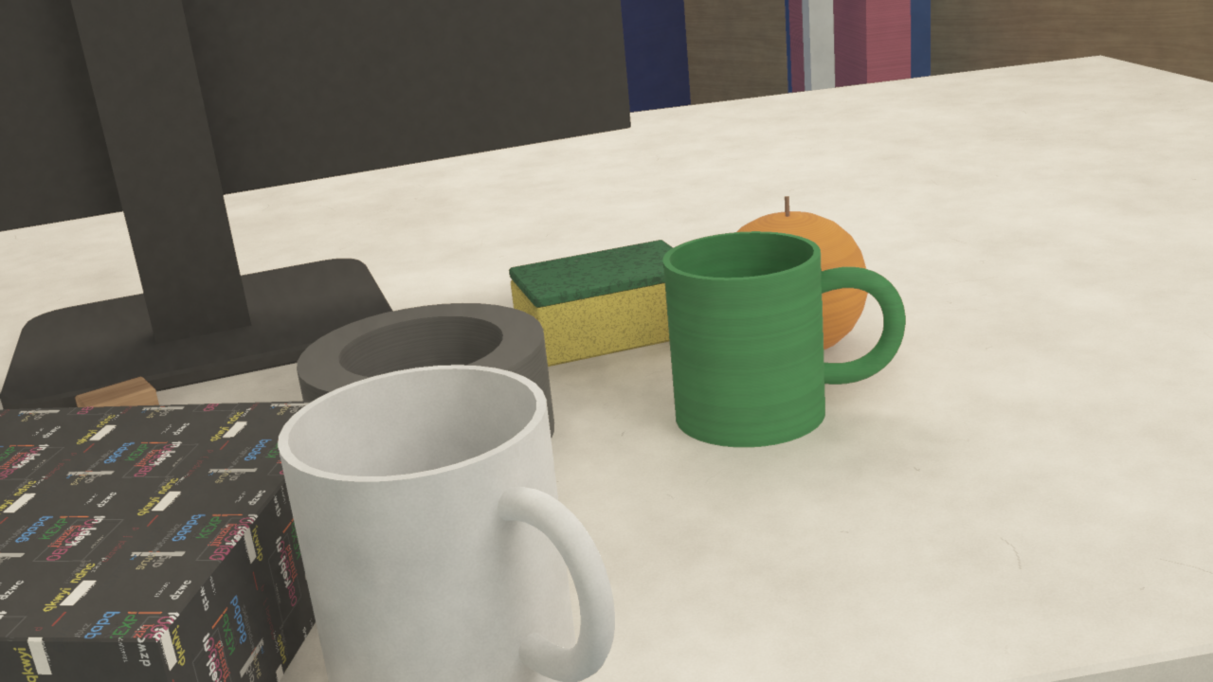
How far away does the mug seen at <761, 335> sit from the point where this was shot, in cm? 51.2 cm
please estimate depth for the sponge seen at <596, 300>
I need it in cm. 63.6 cm
Estimate the camera's range to the monitor seen at <254, 121>. I need it in cm. 70.9 cm
When you look at this photo, can you tell me which of the two, the spot at pixel <75, 630> or the spot at pixel <1120, 404>, is positioned farther away from the camera that took it? the spot at pixel <1120, 404>
How far into the scene is the spot at pixel <6, 511>, counting from the camera, in cm? 41.0 cm
I want to know how far the spot at pixel <472, 629> is from the camera. I need it in cm. 35.6 cm
If I'm looking through this camera, how far away is the spot at pixel <838, 365>, in cm? 54.9 cm
